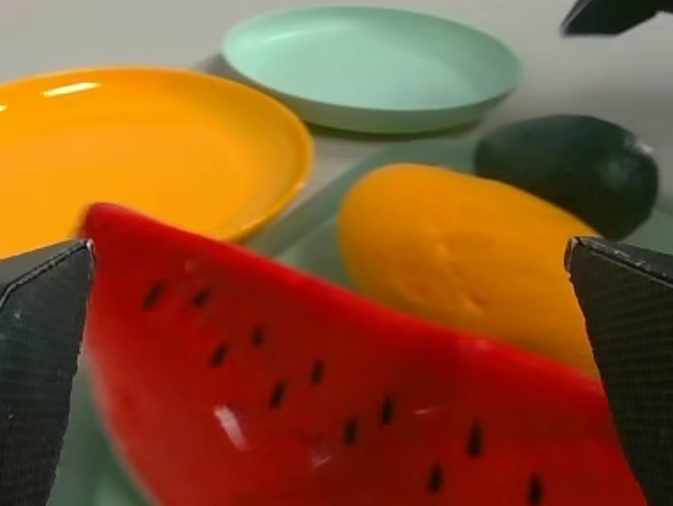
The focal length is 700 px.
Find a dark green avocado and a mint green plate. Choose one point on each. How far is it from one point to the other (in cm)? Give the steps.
Dark green avocado: pixel (580, 163), depth ≈ 27.0 cm
Mint green plate: pixel (358, 67), depth ≈ 49.5 cm
Gap in the image plane ≈ 10.0 cm
Depth gap = 49.5 - 27.0 = 22.5 cm
Total distance = √(gap in the image plane² + depth gap²) = √(10.0² + 22.5²) = 24.6 cm
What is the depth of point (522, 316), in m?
0.205
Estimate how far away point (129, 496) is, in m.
0.192
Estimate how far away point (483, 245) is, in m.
0.217
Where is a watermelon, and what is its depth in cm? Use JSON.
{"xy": [372, 464], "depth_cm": 14.6}
